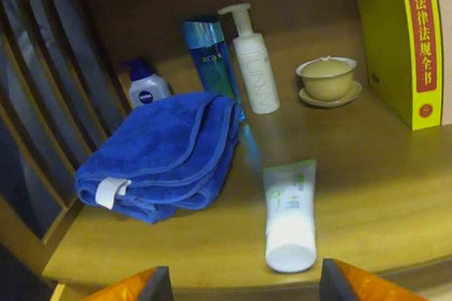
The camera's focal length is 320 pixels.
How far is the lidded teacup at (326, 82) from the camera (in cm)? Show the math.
Actual span ≈ 7.5 cm
Endpoints: (300, 86), (355, 78)
Span in pixels = √((355 - 300)² + (86 - 78)²) = 56 px
Distance from the camera = focal length × actual span / span in pixels = 320 × 7.5 / 56 = 42.9 cm
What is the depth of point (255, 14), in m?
0.427
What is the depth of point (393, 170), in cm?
27.8
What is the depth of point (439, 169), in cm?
25.6
